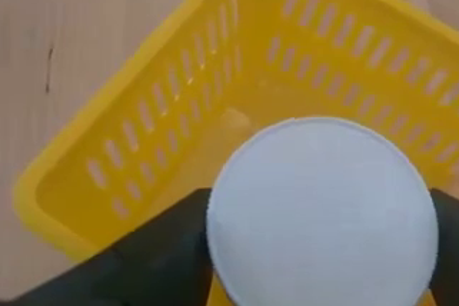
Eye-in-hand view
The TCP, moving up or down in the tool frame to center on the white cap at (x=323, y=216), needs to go 1 cm up.
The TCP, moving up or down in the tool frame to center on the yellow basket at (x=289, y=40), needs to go 3 cm up.
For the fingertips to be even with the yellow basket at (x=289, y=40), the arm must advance 7 cm.
